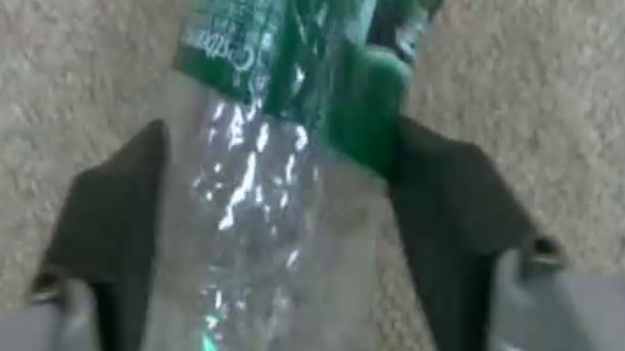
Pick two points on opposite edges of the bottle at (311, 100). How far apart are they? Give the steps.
True size ≈ 4.7 cm
Endpoints: (175, 64), (395, 122)
Size in the image = sqrt((395 - 175)^2 + (122 - 64)^2) = 228 px
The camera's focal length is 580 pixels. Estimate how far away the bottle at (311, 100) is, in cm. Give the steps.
Depth = focal length * true size / size in the image = 580 * 4.7 / 228 = 12.0 cm
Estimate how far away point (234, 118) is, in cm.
11.5
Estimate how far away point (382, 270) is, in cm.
15.7
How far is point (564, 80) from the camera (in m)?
0.159
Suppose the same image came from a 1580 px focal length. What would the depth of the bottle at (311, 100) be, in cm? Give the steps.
Depth = focal length * true size / size in the image = 1580 * 4.7 / 228 = 32.6 cm
